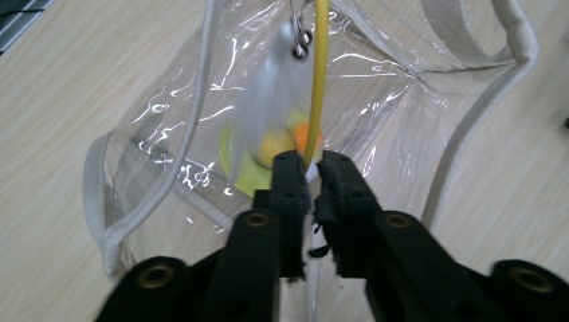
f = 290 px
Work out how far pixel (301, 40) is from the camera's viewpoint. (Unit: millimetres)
298 mm

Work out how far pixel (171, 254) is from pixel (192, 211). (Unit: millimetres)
46 mm

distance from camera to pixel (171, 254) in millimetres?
281 mm

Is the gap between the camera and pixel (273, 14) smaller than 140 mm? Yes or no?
No

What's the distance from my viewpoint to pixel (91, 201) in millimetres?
140 mm

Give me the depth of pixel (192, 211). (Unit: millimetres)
285 mm

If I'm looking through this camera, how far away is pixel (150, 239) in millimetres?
281 mm

